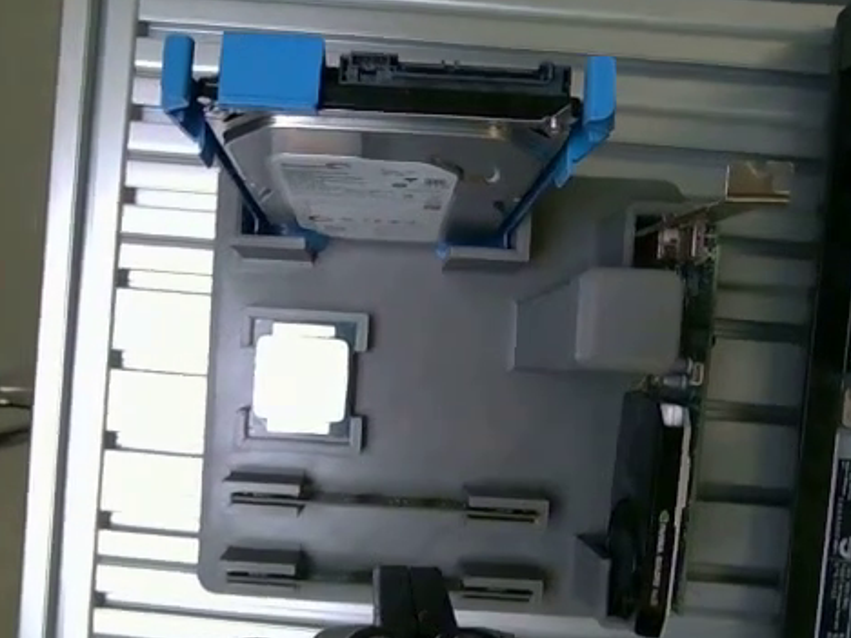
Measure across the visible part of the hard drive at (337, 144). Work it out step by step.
Physical size ≈ 11.2 cm
Opposite edges: (189, 133), (575, 162)
Size in the image = √((575 − 189)² + (162 − 133)²) = 387 px
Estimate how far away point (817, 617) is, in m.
0.326
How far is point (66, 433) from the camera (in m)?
0.355
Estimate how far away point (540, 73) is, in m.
0.186
